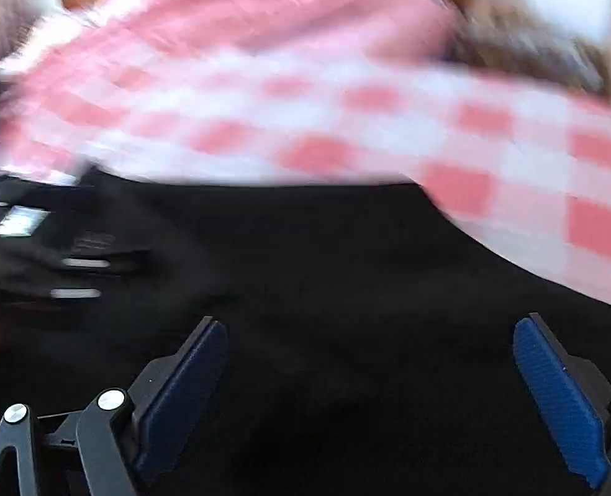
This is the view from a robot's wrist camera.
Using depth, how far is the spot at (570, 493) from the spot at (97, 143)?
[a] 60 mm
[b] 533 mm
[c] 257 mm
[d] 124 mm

b

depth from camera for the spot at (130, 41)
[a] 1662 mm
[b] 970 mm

b

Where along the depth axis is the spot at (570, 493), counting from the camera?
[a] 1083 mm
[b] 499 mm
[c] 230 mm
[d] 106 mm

d

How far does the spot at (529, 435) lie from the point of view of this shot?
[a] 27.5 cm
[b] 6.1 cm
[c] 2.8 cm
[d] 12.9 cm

d

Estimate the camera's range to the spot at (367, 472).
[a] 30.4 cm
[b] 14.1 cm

b

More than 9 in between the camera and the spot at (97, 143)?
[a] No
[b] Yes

b

